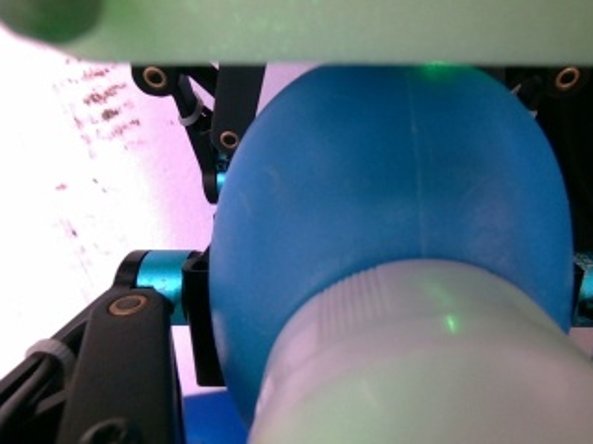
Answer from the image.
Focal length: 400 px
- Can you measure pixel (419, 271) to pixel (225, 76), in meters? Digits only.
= 0.066
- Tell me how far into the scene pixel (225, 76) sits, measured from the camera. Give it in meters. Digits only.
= 0.099
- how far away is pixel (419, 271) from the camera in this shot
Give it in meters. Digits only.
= 0.069
